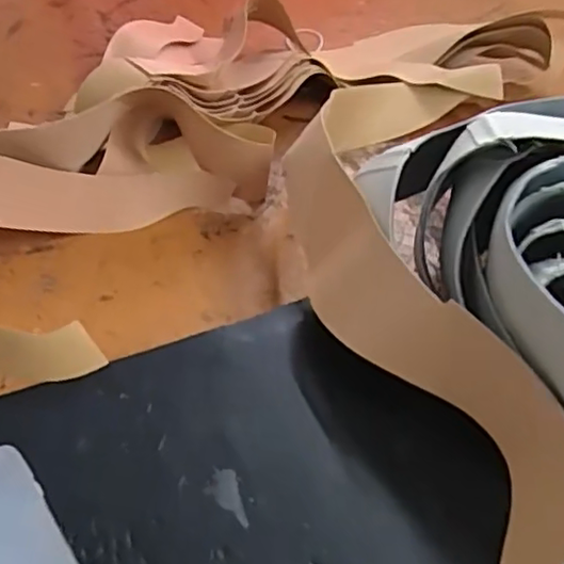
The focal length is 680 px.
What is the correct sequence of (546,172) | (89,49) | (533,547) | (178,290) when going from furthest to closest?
(89,49) > (178,290) > (546,172) > (533,547)

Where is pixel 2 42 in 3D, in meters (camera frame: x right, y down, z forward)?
(-0.241, -0.206, 0.539)

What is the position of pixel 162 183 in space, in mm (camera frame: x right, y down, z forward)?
(-77, -63, 418)

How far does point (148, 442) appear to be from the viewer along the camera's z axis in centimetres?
31.1

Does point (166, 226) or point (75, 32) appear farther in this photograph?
point (75, 32)

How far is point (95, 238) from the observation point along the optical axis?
1.350ft

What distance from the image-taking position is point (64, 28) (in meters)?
0.569

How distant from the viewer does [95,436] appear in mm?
311

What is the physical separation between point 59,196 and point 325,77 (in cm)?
21.5

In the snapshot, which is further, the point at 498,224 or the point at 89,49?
the point at 89,49

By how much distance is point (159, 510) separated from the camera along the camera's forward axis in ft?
0.965

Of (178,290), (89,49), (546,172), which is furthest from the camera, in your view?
(89,49)

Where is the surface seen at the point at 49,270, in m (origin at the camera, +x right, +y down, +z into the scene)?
(-0.140, -0.007, 0.393)

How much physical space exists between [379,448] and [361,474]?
0.045 ft

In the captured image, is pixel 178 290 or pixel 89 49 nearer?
pixel 178 290

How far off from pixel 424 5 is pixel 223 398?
456 mm

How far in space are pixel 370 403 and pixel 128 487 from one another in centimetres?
11.4

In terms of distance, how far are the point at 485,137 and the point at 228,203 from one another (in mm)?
172

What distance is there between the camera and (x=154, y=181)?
1.365 feet

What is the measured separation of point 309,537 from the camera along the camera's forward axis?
293 mm

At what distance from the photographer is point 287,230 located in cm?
42.0

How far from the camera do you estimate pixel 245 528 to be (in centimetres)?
29.4

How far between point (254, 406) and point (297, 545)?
62 mm
